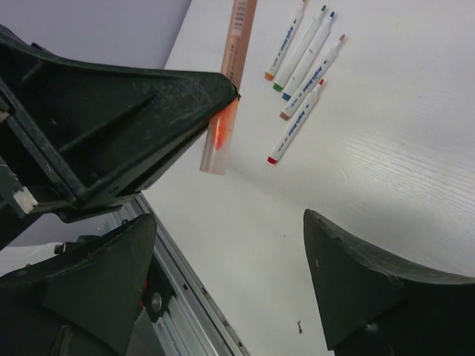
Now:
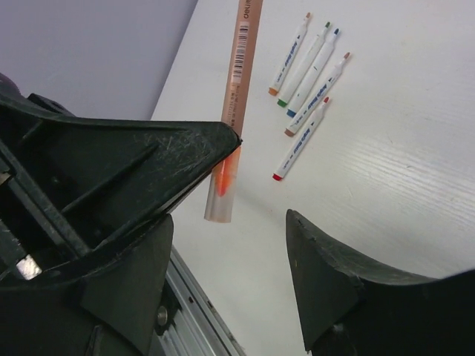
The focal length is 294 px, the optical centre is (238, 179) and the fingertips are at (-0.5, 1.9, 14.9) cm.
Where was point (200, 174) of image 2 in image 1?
[197, 123]
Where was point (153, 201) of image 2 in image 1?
[149, 146]
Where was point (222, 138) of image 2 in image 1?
[220, 88]
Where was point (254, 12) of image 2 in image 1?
out of view
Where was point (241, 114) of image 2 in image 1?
[240, 69]
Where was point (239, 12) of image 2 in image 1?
out of view
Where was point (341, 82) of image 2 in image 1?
[336, 65]
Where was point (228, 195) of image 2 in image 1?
[224, 148]
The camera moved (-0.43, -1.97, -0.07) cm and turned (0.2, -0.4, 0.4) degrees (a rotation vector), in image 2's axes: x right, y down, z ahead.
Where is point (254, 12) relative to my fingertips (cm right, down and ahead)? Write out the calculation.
Match in image 1: out of view, so can't triangulate
Estimated depth ≈ 13.9 cm
Right of the camera = (x - centre x) * depth / focal length = (254 - 238) * 13.9 / 294 = 0.8 cm
Down from the camera = (y - centre y) * depth / focal length = (12 - 179) * 13.9 / 294 = -7.9 cm
From the fingertips = (right, down, depth) - fingertips = (0.8, -7.9, 13.9) - (-0.5, 1.9, 14.9) = (1.3, -9.8, -1.0) cm
Between the fingers? no
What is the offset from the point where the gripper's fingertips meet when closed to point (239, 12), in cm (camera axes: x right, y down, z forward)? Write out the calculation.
Match in image 1: out of view, so can't triangulate
Estimated depth ≈ 14.1 cm
Right of the camera = (x - centre x) * depth / focal length = (239 - 238) * 14.1 / 294 = 0.0 cm
Down from the camera = (y - centre y) * depth / focal length = (12 - 179) * 14.1 / 294 = -8.0 cm
From the fingertips = (right, down, depth) - fingertips = (0.0, -8.0, 14.1) - (-0.5, 1.9, 14.9) = (0.5, -9.9, -0.8) cm
Between the fingers? no
